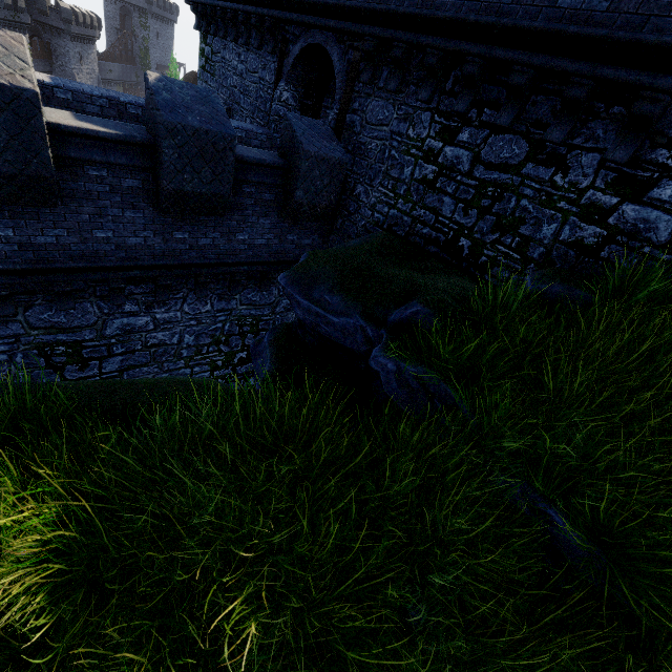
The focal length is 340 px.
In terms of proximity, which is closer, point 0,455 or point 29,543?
point 29,543

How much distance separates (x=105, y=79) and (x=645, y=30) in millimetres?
90978

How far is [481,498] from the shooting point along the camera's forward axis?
3.45 m

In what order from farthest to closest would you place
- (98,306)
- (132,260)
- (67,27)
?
(67,27) > (98,306) > (132,260)

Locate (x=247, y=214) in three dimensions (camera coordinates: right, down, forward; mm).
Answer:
(-2216, -3028, 8391)

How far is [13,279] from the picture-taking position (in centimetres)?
648

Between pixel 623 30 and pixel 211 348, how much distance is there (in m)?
11.3

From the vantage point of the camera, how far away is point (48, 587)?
2354mm

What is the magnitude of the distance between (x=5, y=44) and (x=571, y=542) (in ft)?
31.4

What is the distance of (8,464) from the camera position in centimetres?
322

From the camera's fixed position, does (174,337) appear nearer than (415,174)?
No

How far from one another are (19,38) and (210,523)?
748 centimetres

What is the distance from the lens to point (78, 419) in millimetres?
4305

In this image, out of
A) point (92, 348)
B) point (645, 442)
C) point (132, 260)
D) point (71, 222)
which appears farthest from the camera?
point (92, 348)

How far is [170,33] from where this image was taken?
77.4 metres

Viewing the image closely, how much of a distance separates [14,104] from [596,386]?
824 centimetres

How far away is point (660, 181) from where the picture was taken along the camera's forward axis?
4.79 m

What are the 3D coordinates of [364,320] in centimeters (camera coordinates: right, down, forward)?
(46, -24, 538)

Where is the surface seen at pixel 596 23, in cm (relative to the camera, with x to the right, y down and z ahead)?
(362, -434, 467)

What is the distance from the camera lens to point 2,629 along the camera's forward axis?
252cm

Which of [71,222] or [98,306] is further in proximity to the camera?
[98,306]

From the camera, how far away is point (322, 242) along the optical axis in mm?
10414

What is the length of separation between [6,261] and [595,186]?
1028cm
